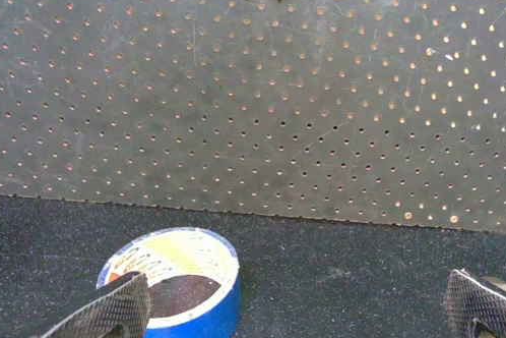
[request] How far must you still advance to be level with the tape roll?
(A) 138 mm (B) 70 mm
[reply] (A) 138 mm
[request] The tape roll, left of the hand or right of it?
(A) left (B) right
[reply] (A) left
